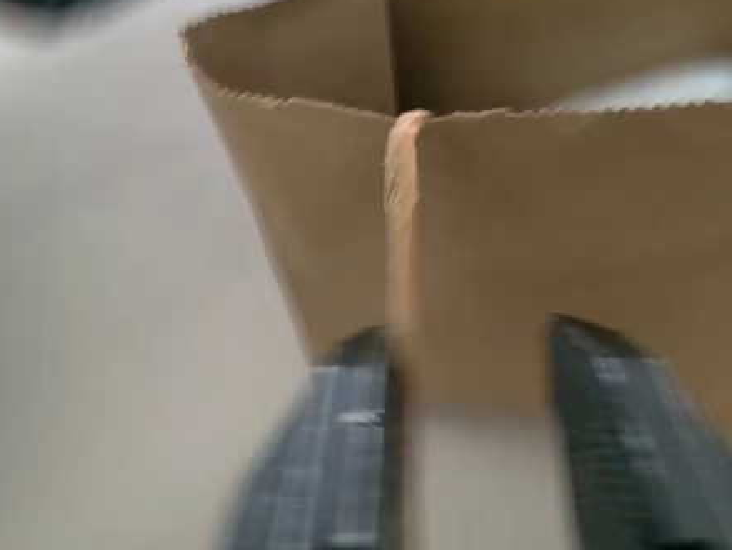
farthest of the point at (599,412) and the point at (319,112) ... point at (319,112)
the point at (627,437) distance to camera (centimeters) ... 6.4
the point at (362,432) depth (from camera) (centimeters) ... 6.5
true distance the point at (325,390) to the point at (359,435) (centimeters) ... 0.9
